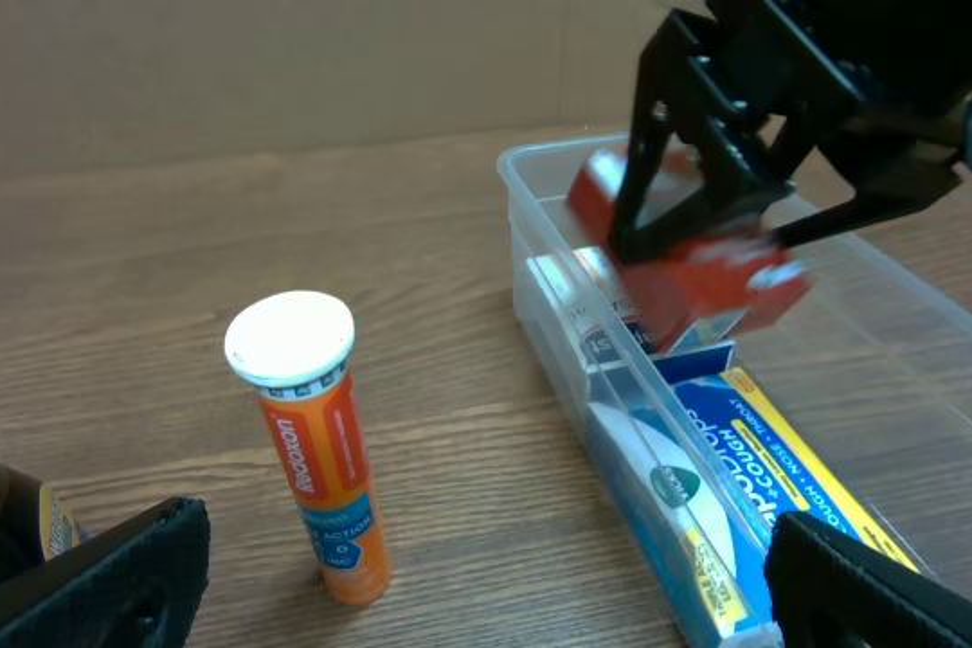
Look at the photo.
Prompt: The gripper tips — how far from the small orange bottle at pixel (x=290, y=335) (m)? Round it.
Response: Roughly 0.08 m.

